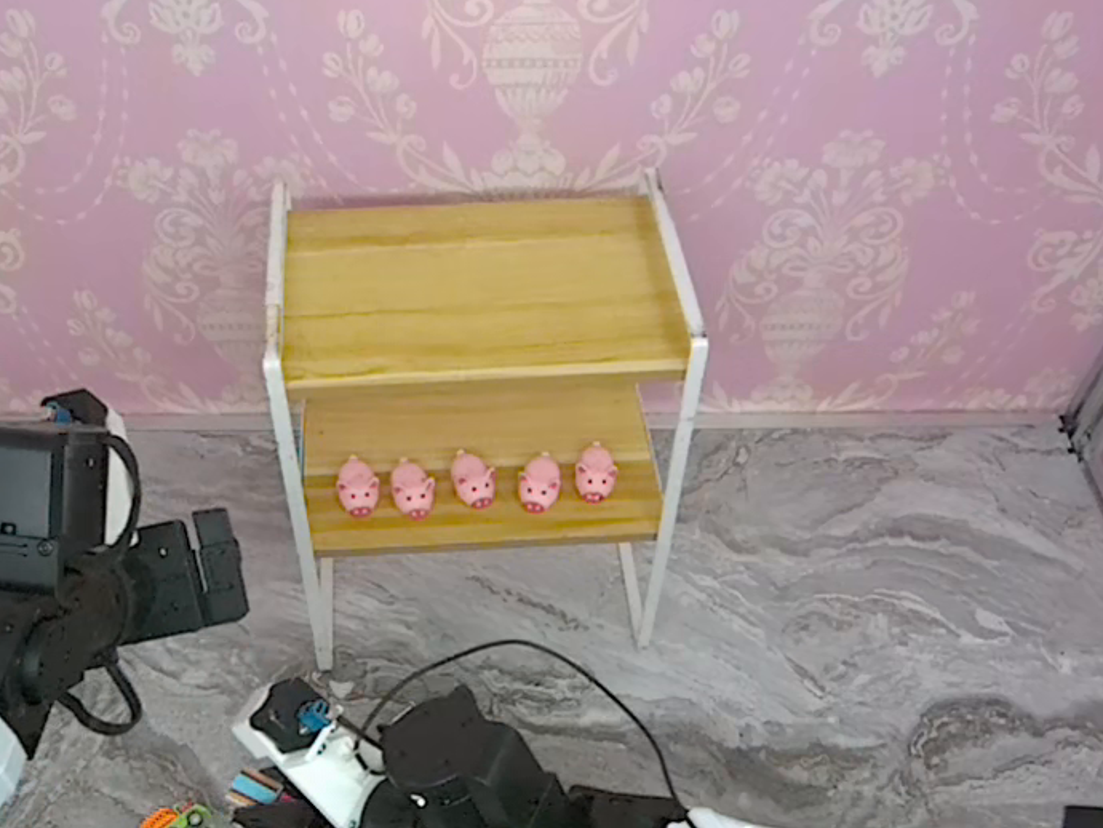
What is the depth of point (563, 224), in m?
0.91
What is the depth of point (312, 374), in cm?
80.3
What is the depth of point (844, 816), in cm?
96.0
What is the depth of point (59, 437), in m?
0.56
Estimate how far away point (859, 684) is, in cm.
104.3
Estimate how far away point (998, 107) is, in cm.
100.1
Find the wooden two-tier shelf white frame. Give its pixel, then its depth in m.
(445, 376), 0.797 m
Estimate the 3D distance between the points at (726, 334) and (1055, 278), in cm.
31.3
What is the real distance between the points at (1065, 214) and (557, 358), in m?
0.58
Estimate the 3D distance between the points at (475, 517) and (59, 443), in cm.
43.0
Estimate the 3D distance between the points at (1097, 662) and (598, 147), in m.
0.63
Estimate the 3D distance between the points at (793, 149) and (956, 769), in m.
0.55
